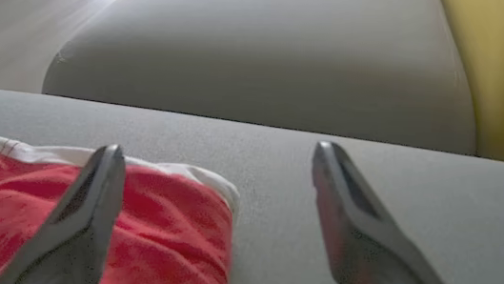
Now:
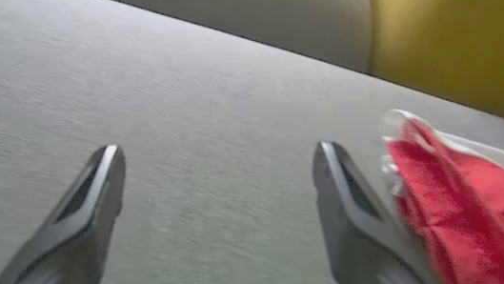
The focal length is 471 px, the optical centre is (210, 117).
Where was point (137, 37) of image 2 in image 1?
[260, 157]
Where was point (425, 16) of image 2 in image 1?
out of view
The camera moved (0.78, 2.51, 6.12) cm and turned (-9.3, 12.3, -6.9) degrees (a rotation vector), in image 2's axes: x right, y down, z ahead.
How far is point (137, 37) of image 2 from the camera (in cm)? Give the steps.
Same point in image 1: (260, 157)
Lens distortion: small
Corrected for the turn = (260, 157) rotated by (9.3, -12.3, 6.9) degrees = (158, 80)
Shift in y = 80 - 37 = 43 px
Pixels from centre = 80 - 117 = -37 px
Depth = (focal length × move down - pixels from centre × move ahead) / shift = (471 × 2.51 - (-37) × 6.12) / 43 = (1182.21 - (-226.44)) / 43 = 1408.65 / 43 = 32.8 cm
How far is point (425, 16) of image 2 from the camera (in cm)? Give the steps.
Same point in image 1: out of view, so can't triangulate
Estimated depth ≈ 49.5 cm
